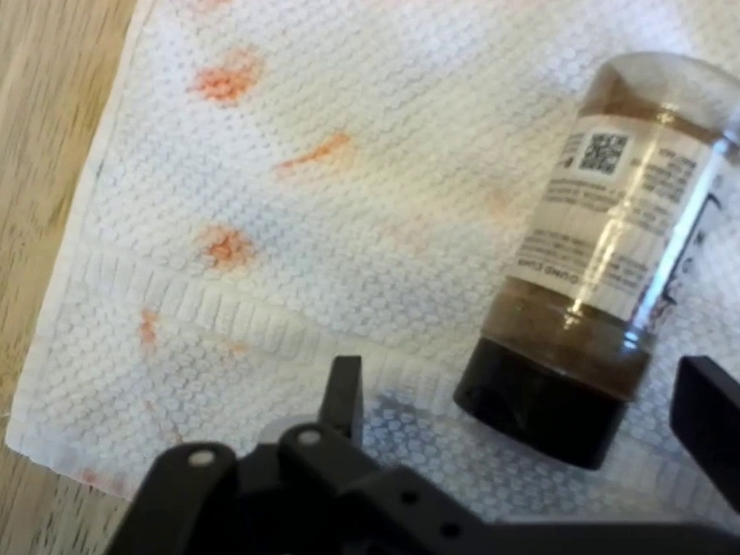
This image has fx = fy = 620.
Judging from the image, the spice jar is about 104 millimetres long.
